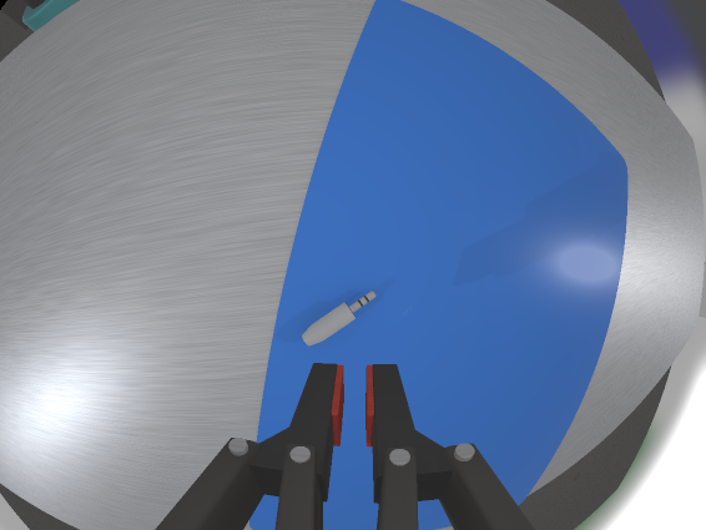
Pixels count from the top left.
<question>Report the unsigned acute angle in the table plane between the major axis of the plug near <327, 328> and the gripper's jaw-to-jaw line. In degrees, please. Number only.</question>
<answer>33</answer>
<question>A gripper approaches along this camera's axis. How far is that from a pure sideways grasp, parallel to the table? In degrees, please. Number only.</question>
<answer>79</answer>
